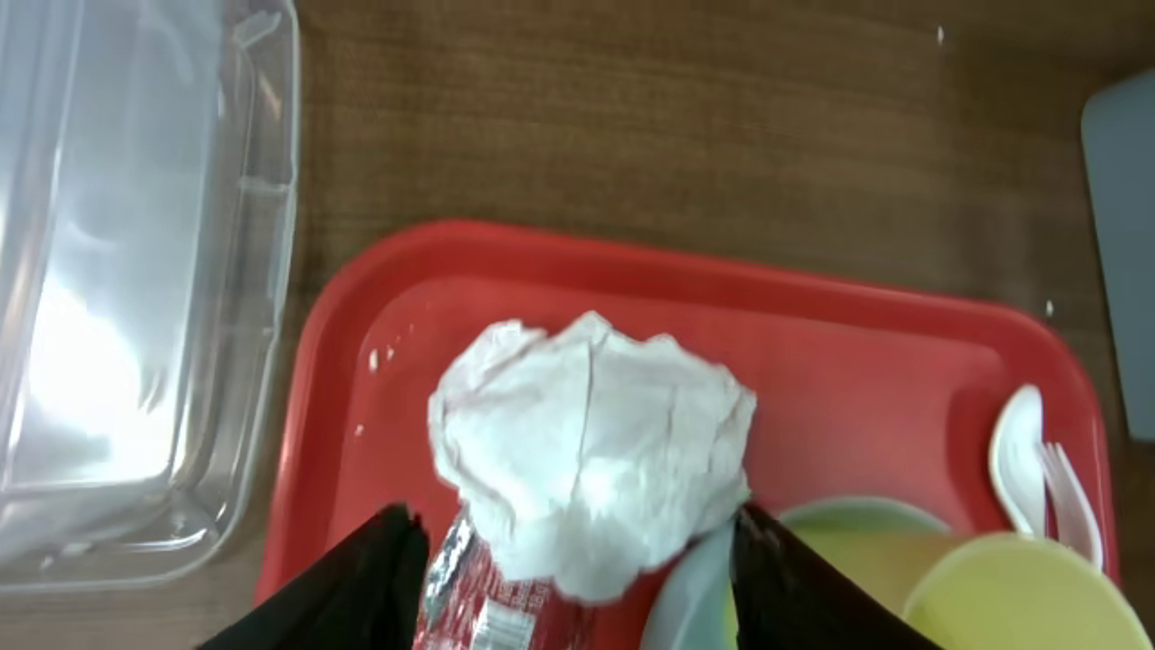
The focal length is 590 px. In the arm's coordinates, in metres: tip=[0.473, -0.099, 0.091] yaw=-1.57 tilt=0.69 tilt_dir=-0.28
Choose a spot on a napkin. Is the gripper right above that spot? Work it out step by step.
Napkin: pixel (587, 450)
Spot straight below the gripper: (520, 498)
Gap right in the picture ≈ 0.018 m
Gap up in the picture ≈ 0.013 m
Picture right, in the arm's axes = (cos(yaw), sin(yaw)) = (cos(-1.57), sin(-1.57)) = (0.001, -1.000)
Picture up, in the arm's axes = (-sin(yaw), cos(yaw)) = (1.000, 0.001)
Move = gap right × picture right + gap up × picture up = 0.018 × (0.001, -1.000) + 0.013 × (1.000, 0.001) = (0.013, -0.018) m
Goal = tip + move = (0.473, -0.099) + (0.013, -0.018) = (0.486, -0.117) m
Distance to move = √(0.013² + (-0.018)²) = 0.022 m
Lined up (within 0.02 m)? 0.022 ≥ 0.02, so no
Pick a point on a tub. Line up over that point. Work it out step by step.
Tub: pixel (109, 325)
Spot straight below the gripper: (520, 498)
Gap right in the picture ≈ -0.119 m
Gap up in the picture ≈ 0.047 m
Picture right, in the arm's axes = (cos(yaw), sin(yaw)) = (cos(-1.57), sin(-1.57)) = (0.001, -1.000)
Picture up, in the arm's axes = (-sin(yaw), cos(yaw)) = (1.000, 0.001)
Move = gap right × picture right + gap up × picture up = -0.119 × (0.001, -1.000) + 0.047 × (1.000, 0.001) = (0.047, 0.119) m
Goal = tip + move = (0.473, -0.099) + (0.047, 0.119) = (0.520, 0.020) m
Distance to move = √(0.047² + 0.119²) = 0.128 m
Lined up already (within 0.02 m)? 0.128 ≥ 0.02, so no
